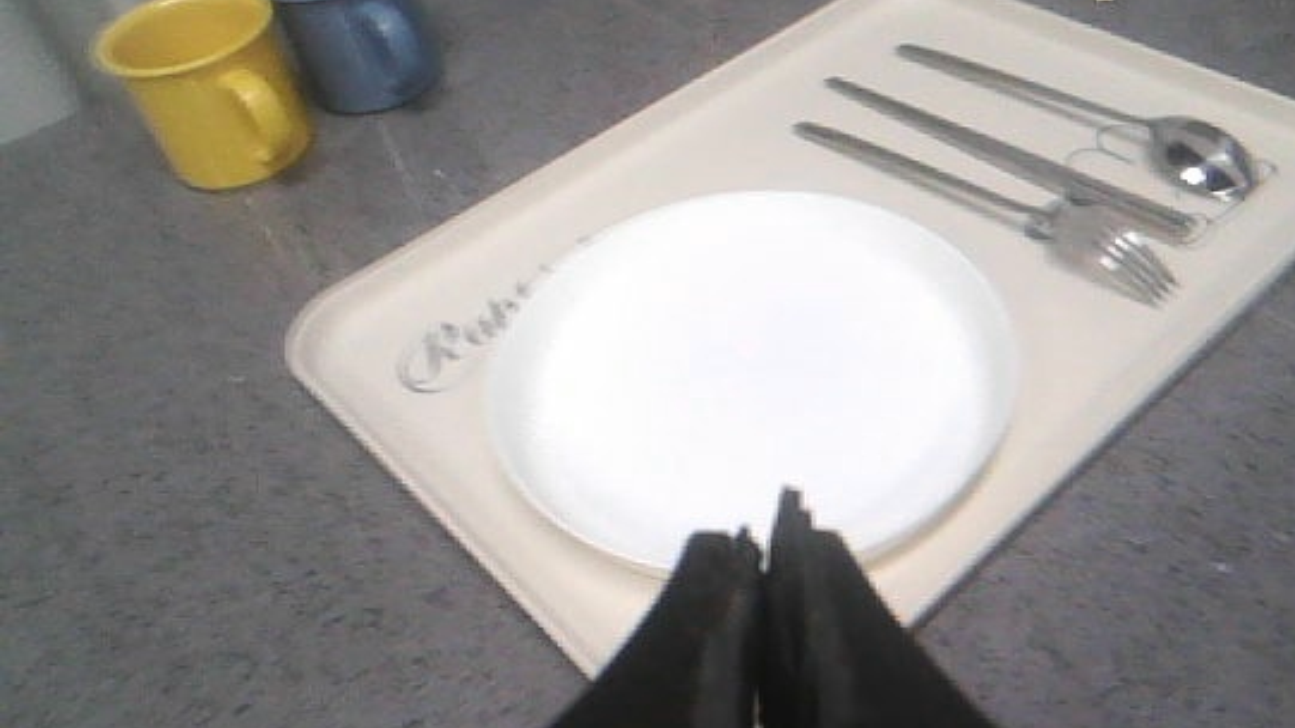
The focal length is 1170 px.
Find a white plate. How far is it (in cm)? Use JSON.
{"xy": [736, 348], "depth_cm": 43.8}
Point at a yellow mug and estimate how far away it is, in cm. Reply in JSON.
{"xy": [199, 61], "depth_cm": 50.5}
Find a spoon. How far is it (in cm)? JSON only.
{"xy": [1200, 156], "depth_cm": 49.2}
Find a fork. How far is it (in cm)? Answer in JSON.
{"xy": [1104, 252], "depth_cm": 46.1}
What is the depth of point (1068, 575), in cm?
36.2
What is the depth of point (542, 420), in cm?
41.9
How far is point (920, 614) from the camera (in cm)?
35.2
